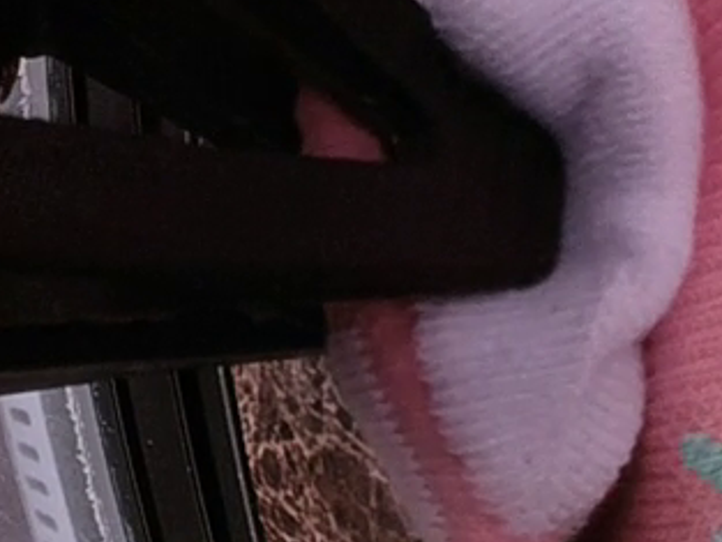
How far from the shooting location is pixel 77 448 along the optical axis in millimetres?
193

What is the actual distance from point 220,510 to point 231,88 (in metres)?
0.10

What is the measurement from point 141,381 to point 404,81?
12.4 cm

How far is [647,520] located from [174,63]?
6.7 cm

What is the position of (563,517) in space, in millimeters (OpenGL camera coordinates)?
(17, -22, -65)

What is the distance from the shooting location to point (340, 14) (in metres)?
0.06

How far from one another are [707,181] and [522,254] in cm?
1.8

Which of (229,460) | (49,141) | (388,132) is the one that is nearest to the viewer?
(49,141)

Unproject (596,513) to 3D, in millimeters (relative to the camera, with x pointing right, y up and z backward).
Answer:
(23, -24, -74)

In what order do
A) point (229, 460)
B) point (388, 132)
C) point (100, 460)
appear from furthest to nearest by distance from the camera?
point (100, 460), point (229, 460), point (388, 132)

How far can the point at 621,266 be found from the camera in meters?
0.06

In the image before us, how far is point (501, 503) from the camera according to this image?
6.4 cm

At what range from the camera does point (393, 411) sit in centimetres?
6.8

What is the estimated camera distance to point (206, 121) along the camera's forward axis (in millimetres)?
85

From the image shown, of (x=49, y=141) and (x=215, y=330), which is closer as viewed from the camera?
(x=49, y=141)

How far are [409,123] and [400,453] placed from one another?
2.9 centimetres

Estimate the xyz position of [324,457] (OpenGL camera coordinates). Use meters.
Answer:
(-0.007, -0.031, -0.131)

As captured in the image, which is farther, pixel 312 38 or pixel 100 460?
pixel 100 460

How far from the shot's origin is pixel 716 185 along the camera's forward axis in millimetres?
64

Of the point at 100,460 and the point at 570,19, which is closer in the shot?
the point at 570,19

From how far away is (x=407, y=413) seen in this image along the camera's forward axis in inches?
2.63

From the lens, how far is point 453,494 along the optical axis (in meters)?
0.07
